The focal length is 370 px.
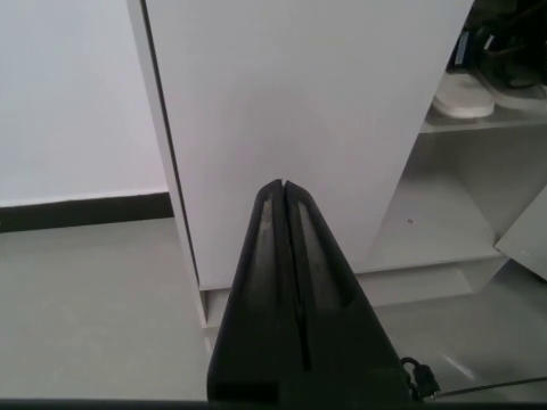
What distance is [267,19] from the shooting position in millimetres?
231

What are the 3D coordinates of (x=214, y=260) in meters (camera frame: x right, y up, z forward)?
(-0.065, -0.060, 0.405)

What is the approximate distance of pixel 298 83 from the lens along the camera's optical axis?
10.53 inches

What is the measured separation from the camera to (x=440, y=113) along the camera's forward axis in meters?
0.398

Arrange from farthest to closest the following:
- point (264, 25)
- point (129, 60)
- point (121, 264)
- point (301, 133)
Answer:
1. point (121, 264)
2. point (129, 60)
3. point (301, 133)
4. point (264, 25)

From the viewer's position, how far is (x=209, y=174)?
31.2 cm

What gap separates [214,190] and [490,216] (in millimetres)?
415

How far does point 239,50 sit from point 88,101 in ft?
1.130

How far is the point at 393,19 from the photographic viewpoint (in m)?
0.247

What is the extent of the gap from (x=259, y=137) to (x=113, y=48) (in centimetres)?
28.3

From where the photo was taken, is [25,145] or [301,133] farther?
[25,145]

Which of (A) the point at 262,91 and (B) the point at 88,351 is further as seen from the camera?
(B) the point at 88,351

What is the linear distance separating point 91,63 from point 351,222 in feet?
1.234

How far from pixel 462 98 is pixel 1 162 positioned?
0.620 m

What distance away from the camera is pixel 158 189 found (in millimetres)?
616

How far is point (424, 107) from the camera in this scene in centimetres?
30.7

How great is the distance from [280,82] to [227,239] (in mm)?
178

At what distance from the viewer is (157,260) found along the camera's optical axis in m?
0.608

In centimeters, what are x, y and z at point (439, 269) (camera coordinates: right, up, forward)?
(27.2, -10.7, 62.9)

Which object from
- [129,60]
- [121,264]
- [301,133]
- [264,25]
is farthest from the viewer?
[121,264]

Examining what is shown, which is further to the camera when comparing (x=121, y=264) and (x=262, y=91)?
(x=121, y=264)

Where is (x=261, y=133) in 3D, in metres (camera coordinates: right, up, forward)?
(-0.010, 0.056, 0.293)

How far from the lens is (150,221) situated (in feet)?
2.139
